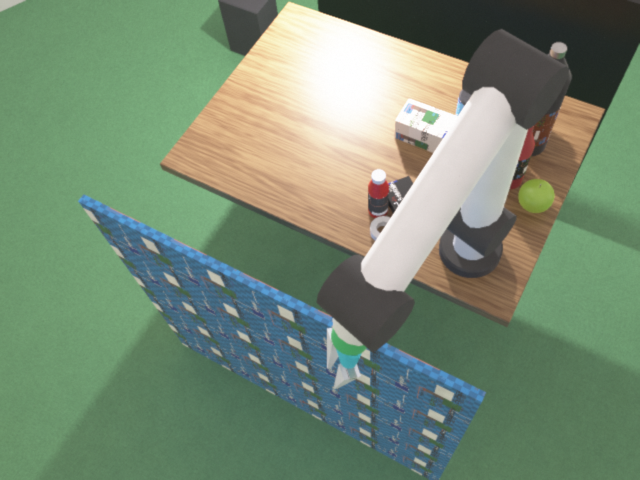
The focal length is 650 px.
[request] depth of the bottle near x=378, y=194
[reply] Around 1.4 m.
[request] What distance is there between the point at x=168, y=331 and the point at x=374, y=213?
[reply] Around 1.1 m.
[request] Is the point at x=429, y=145 more remote from the camera than the point at x=149, y=176? Yes or no?
[reply] No.
[request] Looking at this photo, is the point at x=168, y=331 farther from the camera than the point at x=438, y=118? Yes or no?
[reply] Yes.
[request] I need the actual distance from the box near x=422, y=125 to the point at x=551, y=195, not the on-screen one.
[reply] Around 0.3 m.
[request] Estimate how far from the lens the box near x=422, y=125 is.
[reply] Around 1.6 m.
